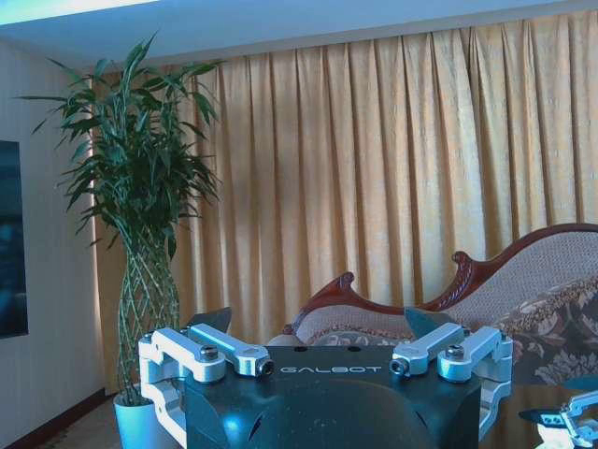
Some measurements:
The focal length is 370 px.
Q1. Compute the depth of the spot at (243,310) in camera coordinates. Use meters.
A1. 2.522 meters.

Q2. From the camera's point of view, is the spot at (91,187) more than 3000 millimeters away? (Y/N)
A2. N.

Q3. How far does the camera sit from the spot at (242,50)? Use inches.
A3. 95.8 inches.

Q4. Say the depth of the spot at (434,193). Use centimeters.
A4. 230.9 centimeters.

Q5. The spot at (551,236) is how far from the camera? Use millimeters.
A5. 1731 millimeters.

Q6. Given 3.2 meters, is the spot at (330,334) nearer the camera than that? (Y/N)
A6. Y.

